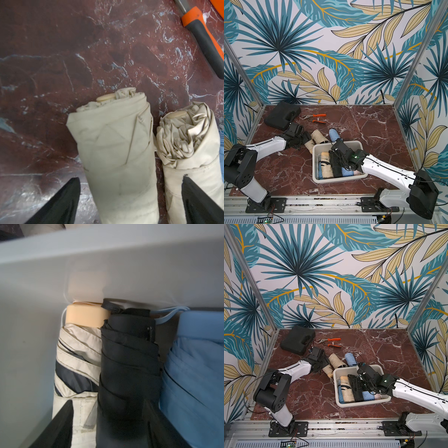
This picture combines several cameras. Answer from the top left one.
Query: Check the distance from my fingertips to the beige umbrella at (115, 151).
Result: 0.033 m
